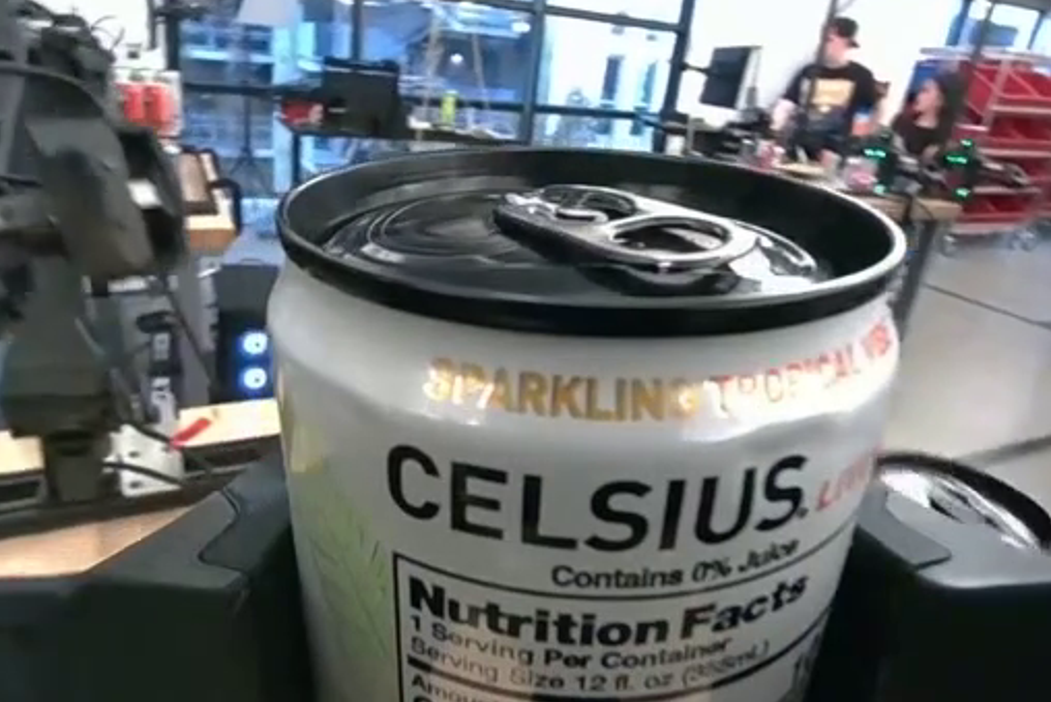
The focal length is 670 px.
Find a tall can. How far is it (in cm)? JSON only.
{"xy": [582, 326], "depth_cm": 4.9}
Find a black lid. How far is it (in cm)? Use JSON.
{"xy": [526, 239], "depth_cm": 7.1}
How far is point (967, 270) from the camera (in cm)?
497.2
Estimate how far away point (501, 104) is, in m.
4.85
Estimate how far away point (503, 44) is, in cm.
471.1
